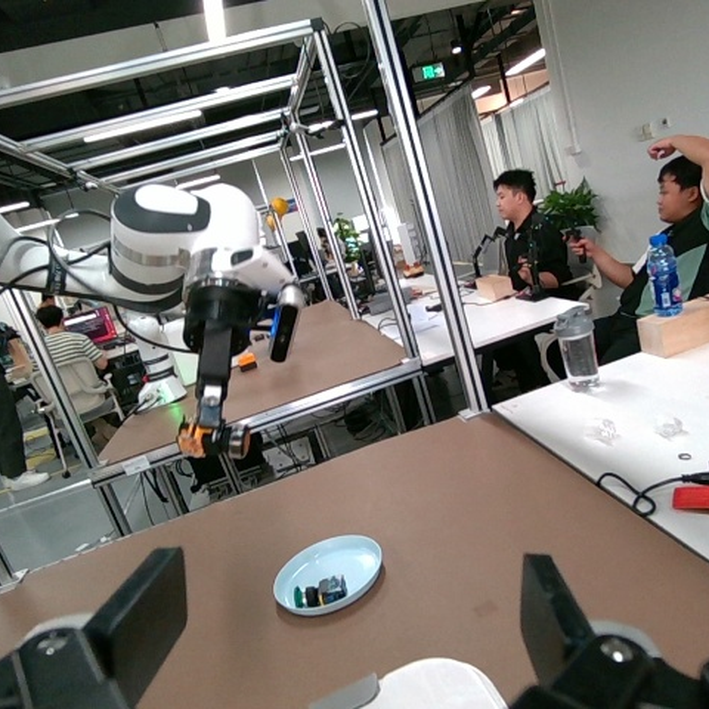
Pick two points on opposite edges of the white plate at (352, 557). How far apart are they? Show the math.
Actual span ~ 18.1 cm
Edge pixels: (278, 601), (380, 550)
Span in pixels = sqrt((380 - 278)**2 + (601 - 550)**2) = 114 px
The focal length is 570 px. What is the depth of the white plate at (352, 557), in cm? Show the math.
Depth = focal length * actual span / span in pixels = 570 * 18.1 / 114 = 90.5 cm
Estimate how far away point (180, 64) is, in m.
1.679
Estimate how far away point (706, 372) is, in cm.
130.7
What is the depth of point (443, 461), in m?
1.243
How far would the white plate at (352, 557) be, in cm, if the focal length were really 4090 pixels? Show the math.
Depth = focal length * actual span / span in pixels = 4090 * 18.1 / 114 = 649.4 cm
